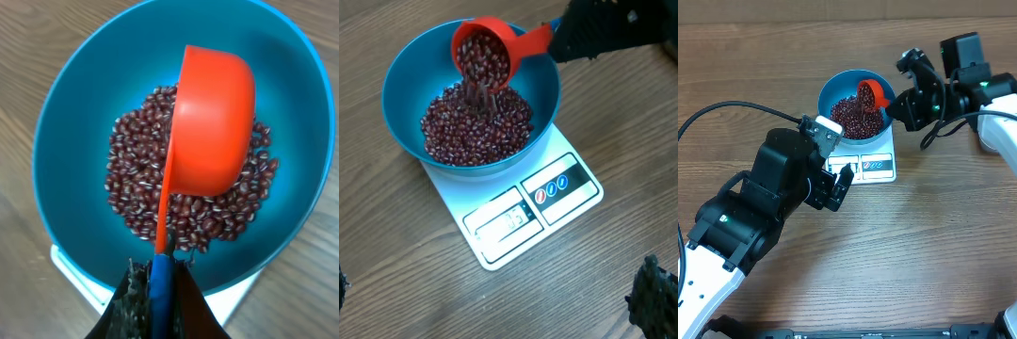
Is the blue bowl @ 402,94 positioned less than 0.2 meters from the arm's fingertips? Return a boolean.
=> False
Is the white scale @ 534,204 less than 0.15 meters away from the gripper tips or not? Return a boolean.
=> False
